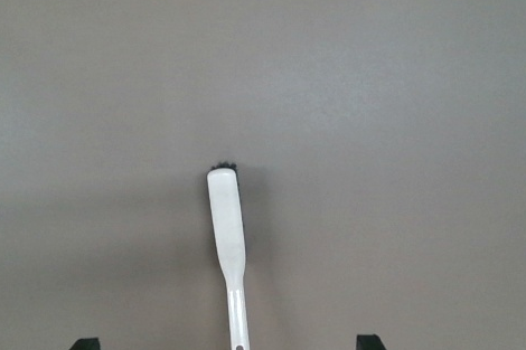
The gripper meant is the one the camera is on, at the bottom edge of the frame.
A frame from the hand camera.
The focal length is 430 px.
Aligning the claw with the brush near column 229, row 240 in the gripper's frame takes 23 mm left and 64 mm down.
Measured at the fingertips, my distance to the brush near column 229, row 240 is 429 mm.
